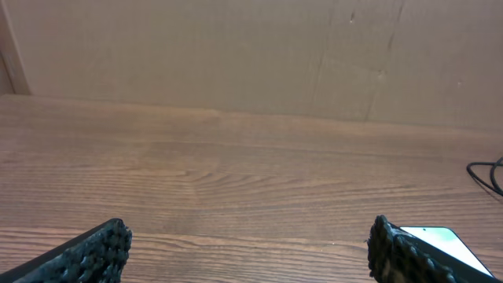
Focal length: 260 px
Query: sideways + vertical offset from gripper axis to the phone at pixel x=441, y=237
[A] 235mm right and 171mm down
[B] 235mm right and 171mm up
[C] 235mm left and 171mm down
[D] 235mm left and 171mm up
Result: A
Query: How far off is the phone at pixel x=441, y=237 from whoever took this picture?
[A] 547mm
[B] 313mm
Result: B
